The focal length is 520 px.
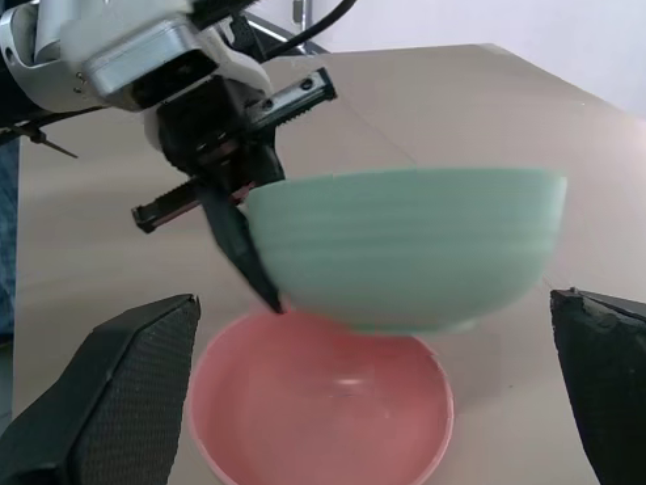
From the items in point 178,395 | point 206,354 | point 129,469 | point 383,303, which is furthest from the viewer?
point 206,354

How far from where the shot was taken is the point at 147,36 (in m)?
0.186

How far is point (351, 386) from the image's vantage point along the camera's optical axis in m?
0.317

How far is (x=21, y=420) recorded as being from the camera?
6.2cm

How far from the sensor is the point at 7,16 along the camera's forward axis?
10.85 inches

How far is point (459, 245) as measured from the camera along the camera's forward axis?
176mm

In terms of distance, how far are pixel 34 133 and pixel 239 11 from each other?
0.632 ft

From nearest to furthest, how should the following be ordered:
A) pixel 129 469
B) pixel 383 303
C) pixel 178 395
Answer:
1. pixel 129 469
2. pixel 178 395
3. pixel 383 303

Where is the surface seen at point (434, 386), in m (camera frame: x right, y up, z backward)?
(0.063, -0.081, -0.288)

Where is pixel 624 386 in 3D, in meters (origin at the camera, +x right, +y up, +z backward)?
(0.045, -0.021, -0.075)

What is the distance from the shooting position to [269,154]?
0.256 m

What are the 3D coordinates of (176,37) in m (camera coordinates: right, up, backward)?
(-0.052, 0.073, -0.186)

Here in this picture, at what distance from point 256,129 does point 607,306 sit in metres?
0.193

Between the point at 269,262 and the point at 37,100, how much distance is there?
177 millimetres

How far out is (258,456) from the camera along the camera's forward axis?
275 millimetres

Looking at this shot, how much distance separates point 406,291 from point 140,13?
0.140m

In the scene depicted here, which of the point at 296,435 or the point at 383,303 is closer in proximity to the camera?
the point at 383,303

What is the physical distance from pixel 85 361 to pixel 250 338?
0.235 metres

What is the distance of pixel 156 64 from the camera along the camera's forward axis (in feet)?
0.616

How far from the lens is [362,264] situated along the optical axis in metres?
0.184

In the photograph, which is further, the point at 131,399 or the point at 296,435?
the point at 296,435

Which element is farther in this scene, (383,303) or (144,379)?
(383,303)

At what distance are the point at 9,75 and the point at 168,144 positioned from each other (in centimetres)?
11.6
